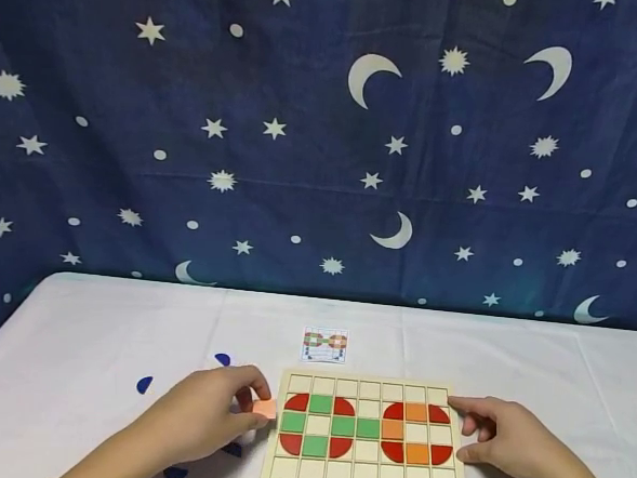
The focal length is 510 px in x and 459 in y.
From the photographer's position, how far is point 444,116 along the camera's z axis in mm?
625

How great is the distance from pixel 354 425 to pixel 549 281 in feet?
1.308

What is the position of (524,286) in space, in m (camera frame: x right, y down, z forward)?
(0.325, 0.082, 0.760)

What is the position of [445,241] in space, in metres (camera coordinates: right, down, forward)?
(0.187, 0.003, 0.727)

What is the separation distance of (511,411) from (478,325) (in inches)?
9.48

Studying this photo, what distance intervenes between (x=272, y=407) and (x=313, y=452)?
2.81 inches

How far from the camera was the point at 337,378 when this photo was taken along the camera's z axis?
2.110 ft

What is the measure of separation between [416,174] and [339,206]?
0.380 ft

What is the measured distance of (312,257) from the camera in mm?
757

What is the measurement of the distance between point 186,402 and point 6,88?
0.428 metres

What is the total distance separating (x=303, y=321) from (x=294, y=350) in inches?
2.49

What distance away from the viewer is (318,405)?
1.984ft

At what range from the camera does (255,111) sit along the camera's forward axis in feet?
2.063

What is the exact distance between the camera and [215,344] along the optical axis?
2.262 ft

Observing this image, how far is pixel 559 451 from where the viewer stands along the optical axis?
1.529ft

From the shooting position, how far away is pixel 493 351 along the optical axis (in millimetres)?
705

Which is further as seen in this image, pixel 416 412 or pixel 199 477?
pixel 416 412

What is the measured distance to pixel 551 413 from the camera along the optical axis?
61.0 centimetres

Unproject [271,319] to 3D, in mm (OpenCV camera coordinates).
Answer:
(-66, 129, 738)
